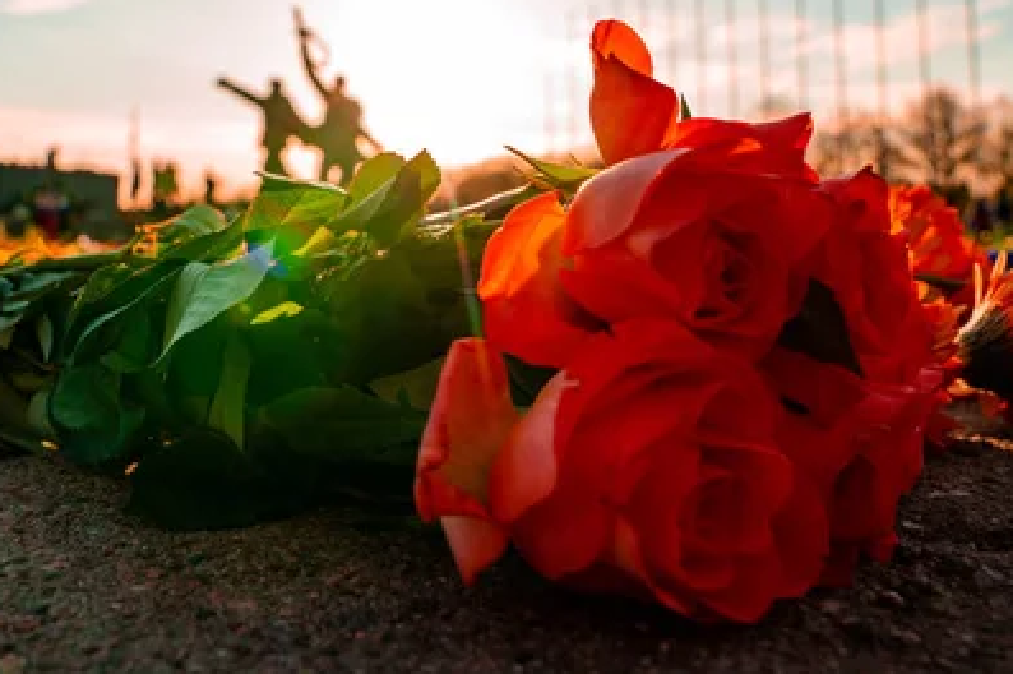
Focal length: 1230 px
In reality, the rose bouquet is 4.7 in wide.
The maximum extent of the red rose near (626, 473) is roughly 3.6 in.
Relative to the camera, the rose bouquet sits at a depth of 10.9 in.
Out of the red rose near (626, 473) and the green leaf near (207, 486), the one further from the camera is the green leaf.
